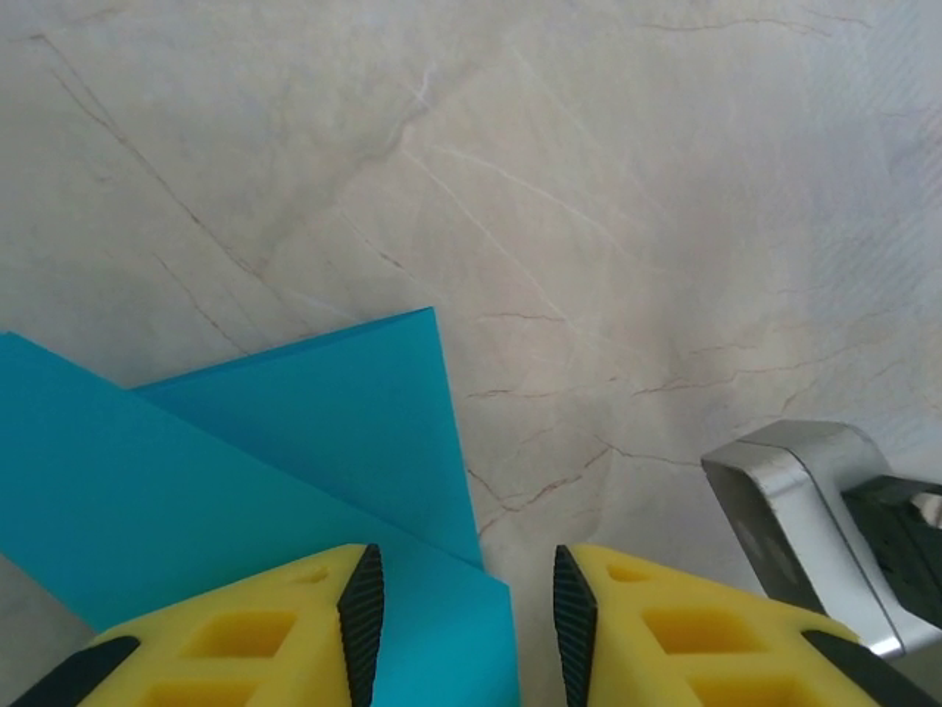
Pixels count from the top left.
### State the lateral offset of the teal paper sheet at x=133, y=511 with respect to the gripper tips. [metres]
0.043 meters left.

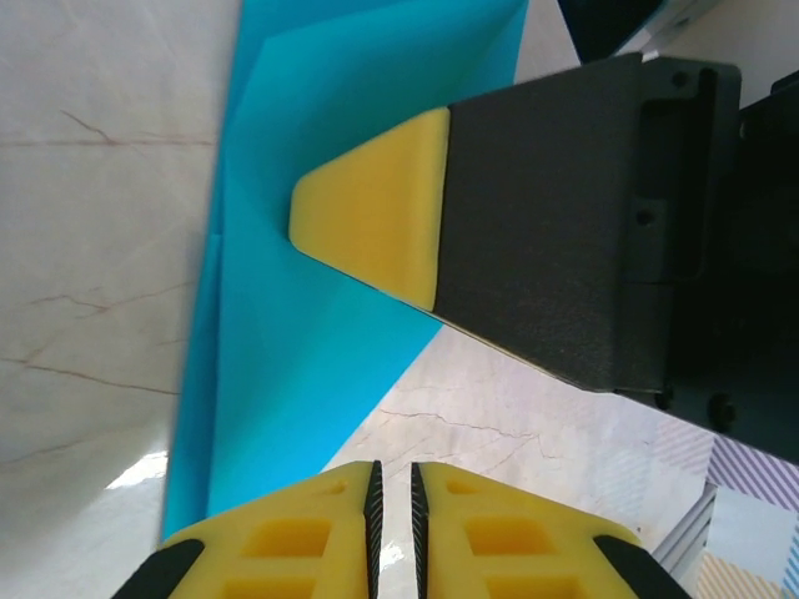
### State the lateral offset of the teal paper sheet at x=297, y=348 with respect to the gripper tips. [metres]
0.024 meters left.

